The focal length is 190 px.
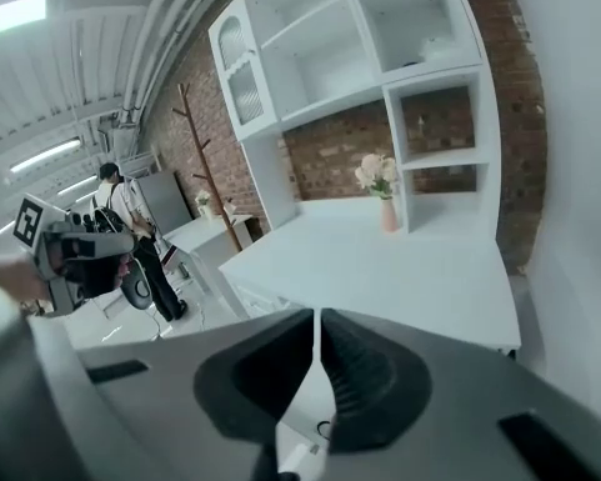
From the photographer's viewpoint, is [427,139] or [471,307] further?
[427,139]

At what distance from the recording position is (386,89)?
0.394 m

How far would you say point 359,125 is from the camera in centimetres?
75.2

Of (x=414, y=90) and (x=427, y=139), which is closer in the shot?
(x=414, y=90)

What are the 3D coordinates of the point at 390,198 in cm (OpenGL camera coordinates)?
(31.6, 14.6, -61.0)

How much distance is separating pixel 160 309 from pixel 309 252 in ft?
6.010

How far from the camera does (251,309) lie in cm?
87.3

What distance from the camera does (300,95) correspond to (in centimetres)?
71.5

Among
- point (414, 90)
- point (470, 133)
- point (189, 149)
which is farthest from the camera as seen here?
point (189, 149)

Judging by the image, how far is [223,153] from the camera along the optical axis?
147.3cm

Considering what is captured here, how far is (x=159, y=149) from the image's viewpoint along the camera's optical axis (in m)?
2.401

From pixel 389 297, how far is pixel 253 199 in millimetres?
1354

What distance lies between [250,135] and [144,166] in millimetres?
3603

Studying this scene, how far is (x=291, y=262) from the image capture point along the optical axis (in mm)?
710

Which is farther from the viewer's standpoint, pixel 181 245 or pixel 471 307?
pixel 181 245

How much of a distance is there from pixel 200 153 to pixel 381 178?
97.5cm

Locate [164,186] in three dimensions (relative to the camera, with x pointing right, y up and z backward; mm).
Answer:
(-1842, 670, -2215)

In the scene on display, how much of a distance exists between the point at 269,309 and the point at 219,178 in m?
1.454

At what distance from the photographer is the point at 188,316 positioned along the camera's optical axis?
5.852 ft

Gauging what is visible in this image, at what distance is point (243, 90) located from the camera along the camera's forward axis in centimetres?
67.1

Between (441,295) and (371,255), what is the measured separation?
25.4cm

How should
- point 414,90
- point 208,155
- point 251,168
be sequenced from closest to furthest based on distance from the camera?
point 414,90 → point 251,168 → point 208,155

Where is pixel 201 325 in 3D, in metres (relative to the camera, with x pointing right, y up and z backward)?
(-0.916, -0.799, -1.634)
